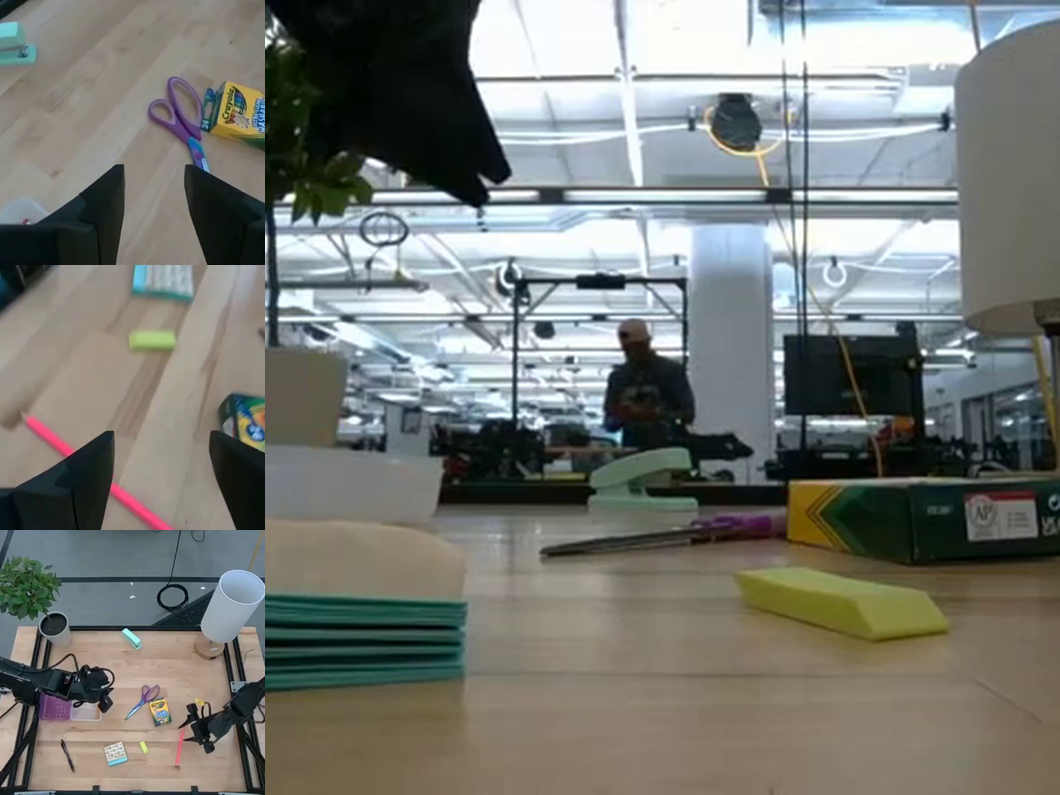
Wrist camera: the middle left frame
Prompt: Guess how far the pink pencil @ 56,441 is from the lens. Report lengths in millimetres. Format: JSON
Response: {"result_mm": 191}

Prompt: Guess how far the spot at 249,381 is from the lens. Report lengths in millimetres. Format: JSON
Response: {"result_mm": 240}

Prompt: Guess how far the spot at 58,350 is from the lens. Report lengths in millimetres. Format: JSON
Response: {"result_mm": 241}

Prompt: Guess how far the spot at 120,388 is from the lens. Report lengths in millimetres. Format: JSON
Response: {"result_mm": 224}

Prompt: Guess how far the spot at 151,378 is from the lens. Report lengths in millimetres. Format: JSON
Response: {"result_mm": 233}

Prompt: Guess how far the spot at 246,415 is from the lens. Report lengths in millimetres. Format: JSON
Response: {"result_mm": 187}

